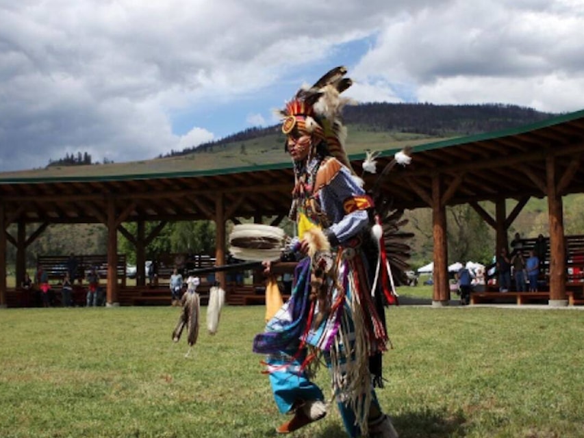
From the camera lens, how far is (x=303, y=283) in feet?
14.4

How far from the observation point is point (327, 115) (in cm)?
457

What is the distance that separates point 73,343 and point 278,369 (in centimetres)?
702

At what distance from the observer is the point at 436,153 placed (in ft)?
55.0

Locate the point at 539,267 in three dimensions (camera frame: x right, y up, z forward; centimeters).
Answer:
(588, -115, 1879)

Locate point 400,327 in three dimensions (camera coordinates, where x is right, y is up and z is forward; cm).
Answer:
(159, -159, 1162)

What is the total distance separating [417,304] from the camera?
764 inches

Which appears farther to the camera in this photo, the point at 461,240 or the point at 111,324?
the point at 461,240

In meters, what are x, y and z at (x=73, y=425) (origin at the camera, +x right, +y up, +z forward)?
(-1.38, -1.31, 5.05)

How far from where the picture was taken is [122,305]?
76.2ft

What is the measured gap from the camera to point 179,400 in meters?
5.83

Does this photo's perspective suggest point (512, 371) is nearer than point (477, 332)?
Yes

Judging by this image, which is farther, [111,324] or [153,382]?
[111,324]

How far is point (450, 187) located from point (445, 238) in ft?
3.94

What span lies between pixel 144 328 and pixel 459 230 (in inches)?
1472

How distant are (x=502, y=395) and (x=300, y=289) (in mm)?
1987

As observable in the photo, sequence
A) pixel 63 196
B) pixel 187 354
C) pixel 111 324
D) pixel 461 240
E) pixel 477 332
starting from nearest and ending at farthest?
pixel 187 354, pixel 477 332, pixel 111 324, pixel 63 196, pixel 461 240

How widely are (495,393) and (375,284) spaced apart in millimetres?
1789

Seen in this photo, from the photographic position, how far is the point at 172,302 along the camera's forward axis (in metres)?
21.6

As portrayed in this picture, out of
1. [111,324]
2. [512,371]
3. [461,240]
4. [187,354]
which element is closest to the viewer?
[512,371]

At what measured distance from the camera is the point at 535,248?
1850 cm

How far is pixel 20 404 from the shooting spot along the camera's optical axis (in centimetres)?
584

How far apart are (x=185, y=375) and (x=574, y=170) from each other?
10.2m
